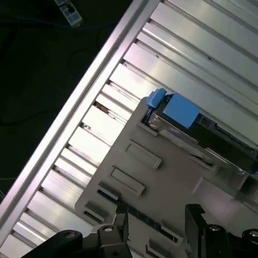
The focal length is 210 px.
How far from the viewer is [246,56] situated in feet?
1.09

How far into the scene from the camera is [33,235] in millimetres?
339

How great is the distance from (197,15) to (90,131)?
0.837 feet

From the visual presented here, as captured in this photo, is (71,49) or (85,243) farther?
(71,49)

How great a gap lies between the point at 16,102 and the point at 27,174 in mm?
1002

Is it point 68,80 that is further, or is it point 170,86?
point 68,80

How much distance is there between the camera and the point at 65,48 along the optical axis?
1.20 metres

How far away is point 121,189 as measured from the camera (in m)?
0.32

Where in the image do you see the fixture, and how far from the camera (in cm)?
(150, 182), 32.2 cm

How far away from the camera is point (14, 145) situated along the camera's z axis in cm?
120.5

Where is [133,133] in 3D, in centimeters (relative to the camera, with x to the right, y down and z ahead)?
(0.7, 0.7, 32.7)

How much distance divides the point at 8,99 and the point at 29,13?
490 mm

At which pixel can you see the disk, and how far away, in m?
(202,135), 0.177 m

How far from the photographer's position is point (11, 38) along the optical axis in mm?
1207

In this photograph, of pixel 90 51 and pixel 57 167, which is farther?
pixel 90 51

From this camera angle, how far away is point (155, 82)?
1.114 feet

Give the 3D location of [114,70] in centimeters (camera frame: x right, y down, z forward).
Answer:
(-2.3, -9.4, 34.6)

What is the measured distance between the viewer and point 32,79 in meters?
1.21

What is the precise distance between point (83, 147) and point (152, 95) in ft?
0.64
